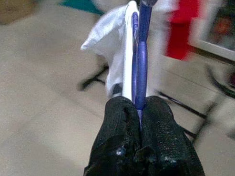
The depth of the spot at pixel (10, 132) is 91 cm.
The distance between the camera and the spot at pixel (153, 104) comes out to 9 cm.
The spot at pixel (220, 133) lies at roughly 91 cm from the camera.
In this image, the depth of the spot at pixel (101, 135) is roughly 7 cm.
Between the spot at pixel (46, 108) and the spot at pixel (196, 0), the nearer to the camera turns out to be the spot at pixel (196, 0).
